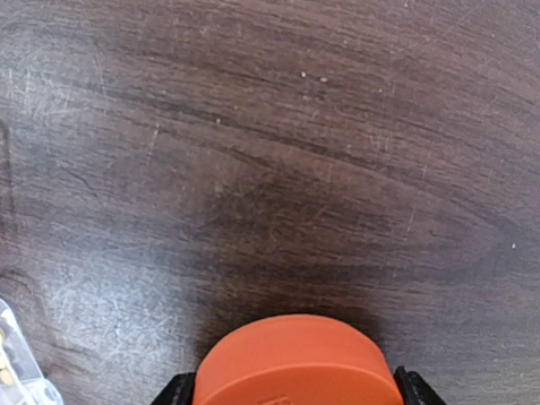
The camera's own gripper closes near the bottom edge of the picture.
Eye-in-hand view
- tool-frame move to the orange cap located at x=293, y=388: left 1 millimetre / up 21 millimetres / back 14 millimetres
